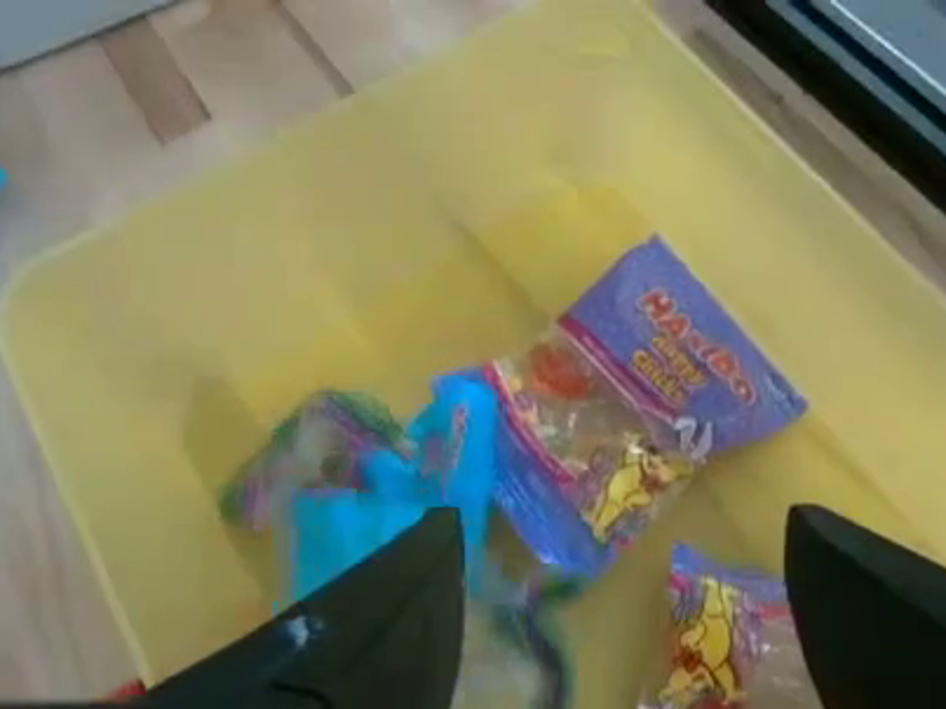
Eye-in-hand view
| TCP lateral offset to the blurred blue packet at (367, 508) (m) | left: 0.063 |
| end effector line-up move for the yellow plastic bin at (106, 353) (m) | left: 0.134 and up: 0.002 |
| the blurred blue packet at (367, 508) offset from fingertips along pointing direction (m) | 0.078 |
| the yellow plastic bin at (106, 353) approach-axis distance ahead of gripper (m) | 0.097 |
